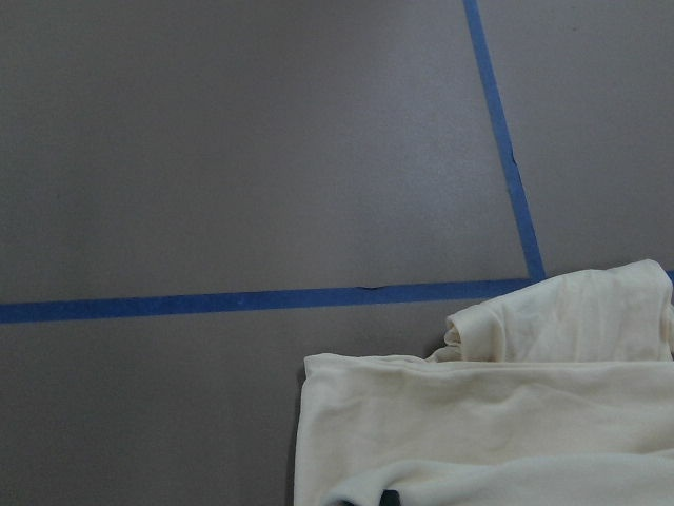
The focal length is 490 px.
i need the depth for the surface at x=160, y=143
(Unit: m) 0.288 m
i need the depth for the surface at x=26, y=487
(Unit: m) 0.221 m
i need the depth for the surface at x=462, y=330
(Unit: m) 0.245 m
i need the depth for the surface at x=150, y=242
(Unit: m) 0.267 m
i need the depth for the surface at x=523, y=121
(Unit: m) 0.316 m
